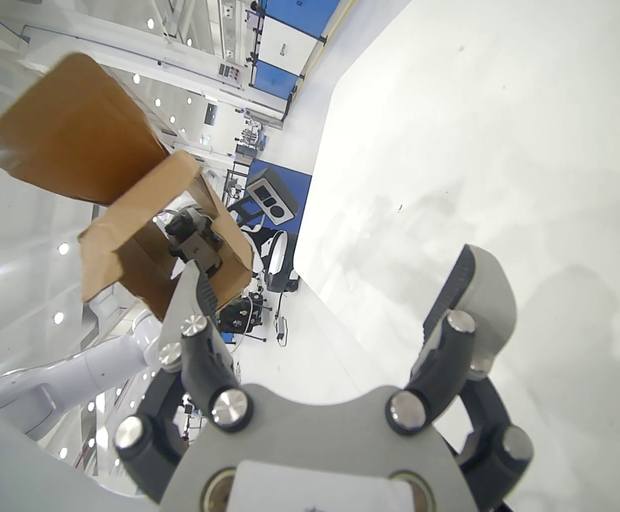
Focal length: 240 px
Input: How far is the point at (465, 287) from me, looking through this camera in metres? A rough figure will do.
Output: 0.08m.
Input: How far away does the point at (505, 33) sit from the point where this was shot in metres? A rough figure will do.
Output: 0.23m.
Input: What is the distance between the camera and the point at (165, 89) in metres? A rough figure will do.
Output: 5.62m.
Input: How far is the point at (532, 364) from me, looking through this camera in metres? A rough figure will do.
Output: 0.16m.
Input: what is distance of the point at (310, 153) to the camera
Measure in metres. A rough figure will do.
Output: 3.27m.
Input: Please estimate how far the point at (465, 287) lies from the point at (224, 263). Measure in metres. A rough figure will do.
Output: 0.17m.
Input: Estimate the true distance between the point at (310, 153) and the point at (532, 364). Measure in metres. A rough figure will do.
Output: 3.44m.
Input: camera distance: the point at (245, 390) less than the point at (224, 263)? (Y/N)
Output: Y.
